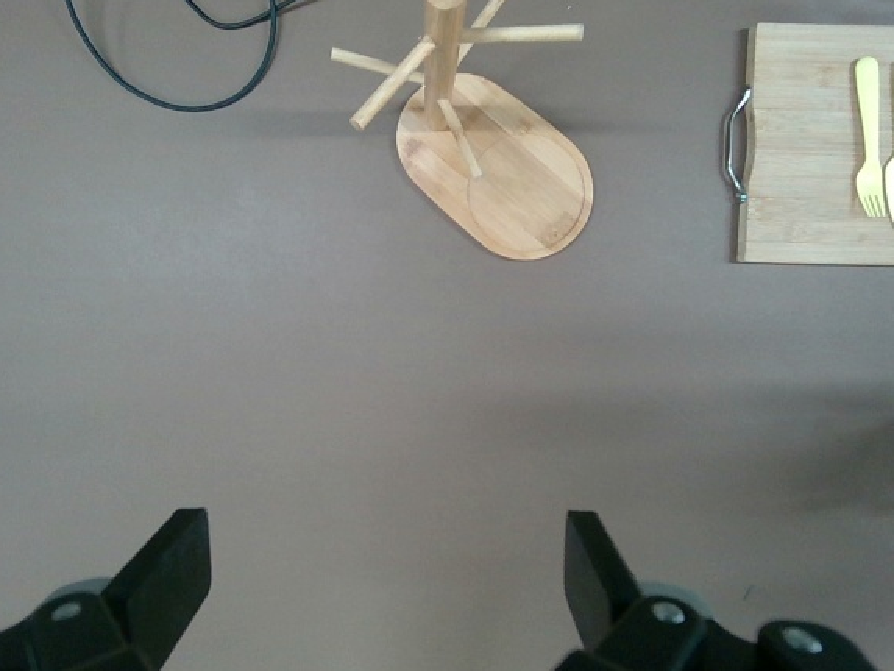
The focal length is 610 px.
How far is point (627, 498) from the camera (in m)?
0.647
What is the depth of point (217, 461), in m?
0.643
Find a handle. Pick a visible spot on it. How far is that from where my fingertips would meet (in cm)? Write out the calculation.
Where the fingertips would meet: pixel (386, 545), depth ≈ 16.4 cm
Handle: pixel (865, 69), depth ≈ 59.7 cm
Ahead = object depth - fingertip depth = 59.7 - 16.4 = 43.3 cm
Right of the fingertips ≈ 44.9 cm
Down from the fingertips ≈ -30.9 cm
Distance = √(ahead² + right² + down²) = √(43.3² + 44.9² + (-30.9)²) = 69.6 cm
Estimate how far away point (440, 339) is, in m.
0.636
